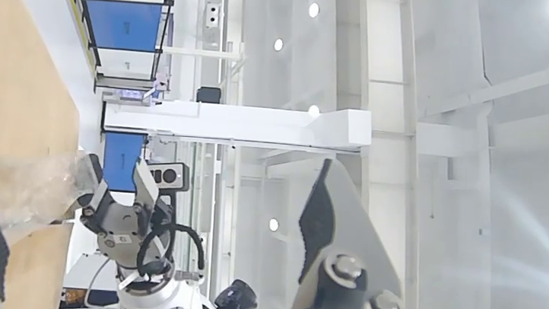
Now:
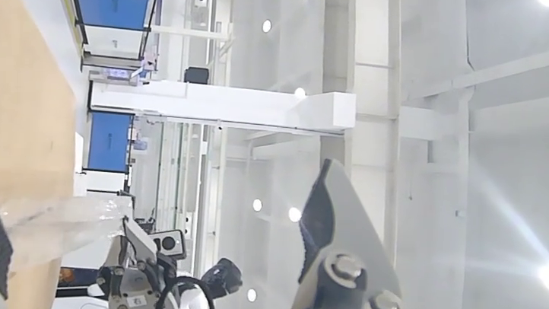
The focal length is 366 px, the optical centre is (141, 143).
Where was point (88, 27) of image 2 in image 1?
[101, 49]
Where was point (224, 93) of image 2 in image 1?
[237, 112]
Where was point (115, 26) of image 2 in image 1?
[127, 48]
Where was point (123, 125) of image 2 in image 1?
[136, 145]
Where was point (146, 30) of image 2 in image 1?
[158, 51]
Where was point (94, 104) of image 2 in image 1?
[107, 124]
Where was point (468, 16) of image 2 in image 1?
[481, 30]
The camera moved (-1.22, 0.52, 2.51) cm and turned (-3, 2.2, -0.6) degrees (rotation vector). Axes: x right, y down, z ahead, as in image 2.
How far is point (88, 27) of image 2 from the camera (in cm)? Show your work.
Match in image 1: (101, 49)
Lens distortion: small
Corrected for the turn = (101, 49) rotated by (3, -2.2, 0.6) degrees = (87, 27)
Parallax in x = 87 − 88 = -1 px, too small to triangulate
Depth ≈ 523.8 cm
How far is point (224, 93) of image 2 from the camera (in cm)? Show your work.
Match in image 1: (237, 112)
Lens distortion: small
Corrected for the turn = (237, 112) rotated by (3, -2.2, 0.6) degrees = (223, 94)
Parallax in x = 223 − 224 = -1 px, too small to triangulate
Depth ≈ 551.0 cm
